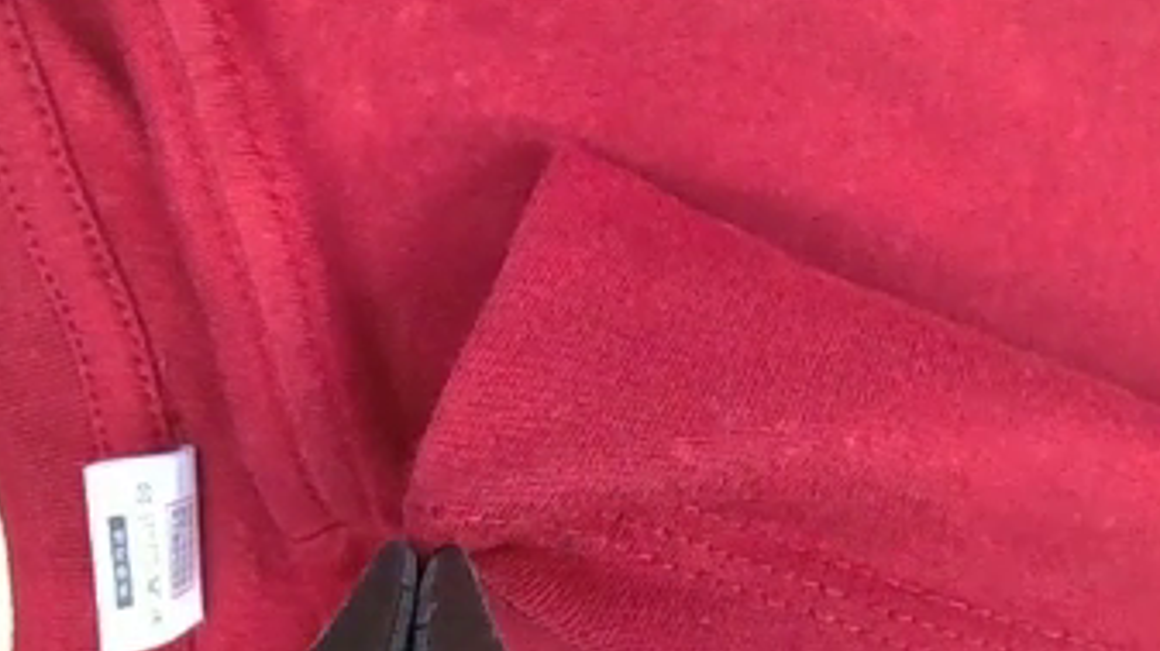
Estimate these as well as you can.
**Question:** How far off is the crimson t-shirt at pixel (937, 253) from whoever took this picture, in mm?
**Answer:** About 188 mm

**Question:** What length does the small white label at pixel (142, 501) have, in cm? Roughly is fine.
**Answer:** About 3 cm

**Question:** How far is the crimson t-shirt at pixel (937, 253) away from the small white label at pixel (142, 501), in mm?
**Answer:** About 115 mm

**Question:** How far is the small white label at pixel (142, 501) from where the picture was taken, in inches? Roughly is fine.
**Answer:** About 7 in

